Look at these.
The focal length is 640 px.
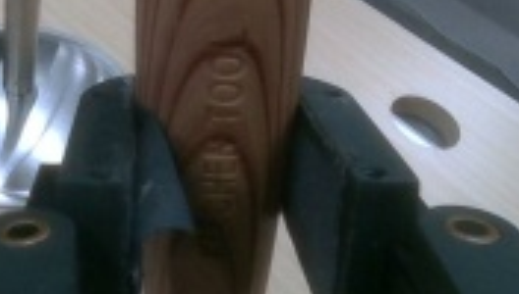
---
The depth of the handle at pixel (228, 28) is 8.7 centimetres.
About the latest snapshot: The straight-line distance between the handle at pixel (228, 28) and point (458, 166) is 38.3 centimetres.
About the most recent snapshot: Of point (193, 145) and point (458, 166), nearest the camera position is point (193, 145).
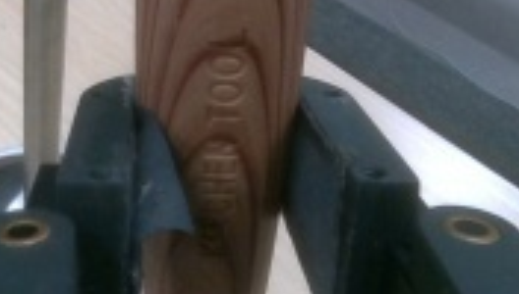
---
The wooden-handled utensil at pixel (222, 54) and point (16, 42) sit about 44.5 centimetres from each other.
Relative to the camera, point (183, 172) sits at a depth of 9.6 centimetres.
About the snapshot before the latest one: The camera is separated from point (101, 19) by 43.9 centimetres.
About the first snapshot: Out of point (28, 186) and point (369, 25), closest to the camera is point (28, 186).
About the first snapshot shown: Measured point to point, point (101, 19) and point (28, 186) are 15.7 centimetres apart.
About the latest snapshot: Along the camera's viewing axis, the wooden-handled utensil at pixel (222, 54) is 8.8 centimetres out.
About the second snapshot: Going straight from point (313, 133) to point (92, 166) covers 3.1 centimetres.
